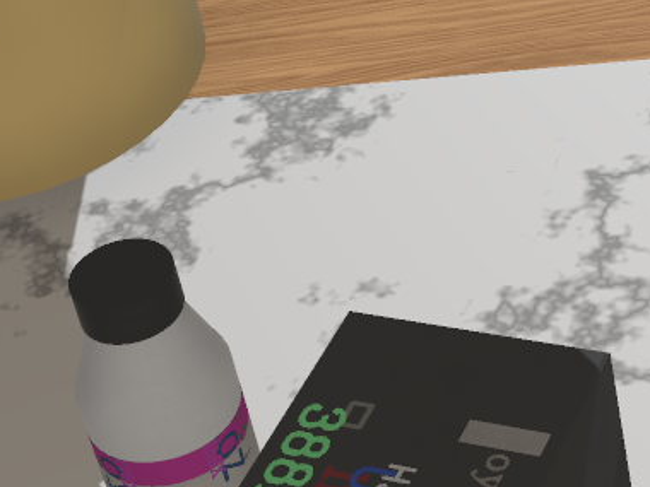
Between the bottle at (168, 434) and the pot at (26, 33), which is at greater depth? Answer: Farther: the pot
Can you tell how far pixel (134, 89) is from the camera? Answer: Roughly 90.2 cm.
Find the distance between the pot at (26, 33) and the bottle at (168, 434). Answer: The distance is about 25.0 cm.
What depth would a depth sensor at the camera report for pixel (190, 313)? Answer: About 66.0 cm.
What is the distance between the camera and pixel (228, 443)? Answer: Estimated at 67.0 cm.
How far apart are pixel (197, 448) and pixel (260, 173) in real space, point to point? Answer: Around 23.7 cm, point to point.
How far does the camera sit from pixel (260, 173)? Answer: Around 88.4 cm.
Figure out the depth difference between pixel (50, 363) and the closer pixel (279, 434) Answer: 24.0 cm farther.
